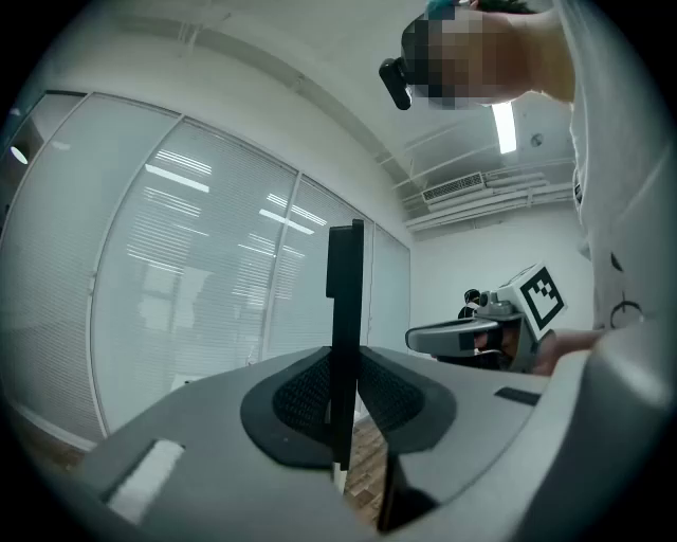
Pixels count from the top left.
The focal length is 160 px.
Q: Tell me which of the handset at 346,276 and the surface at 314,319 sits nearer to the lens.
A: the handset at 346,276
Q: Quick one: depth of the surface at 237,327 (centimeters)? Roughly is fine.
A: 87 cm
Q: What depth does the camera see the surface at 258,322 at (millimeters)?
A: 970 mm
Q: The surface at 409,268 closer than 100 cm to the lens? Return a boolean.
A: false
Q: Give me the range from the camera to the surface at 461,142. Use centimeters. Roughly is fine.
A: 162 cm
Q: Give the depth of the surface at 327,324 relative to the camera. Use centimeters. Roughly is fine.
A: 134 cm
